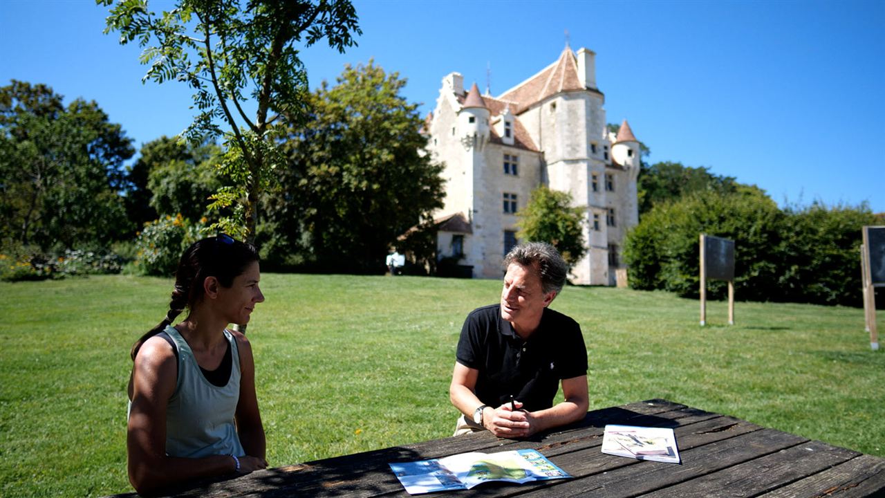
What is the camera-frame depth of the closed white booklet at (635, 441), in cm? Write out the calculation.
Edge pixels: (602, 439), (677, 446)
Real size across the view ~ 37.9 cm
Size in the image = sqrt((677 - 602)**2 + (446 - 439)**2) = 75 px
Focal length ~ 520 px
Depth = focal length * real size / size in the image = 520 * 37.9 / 75 = 262.8 cm
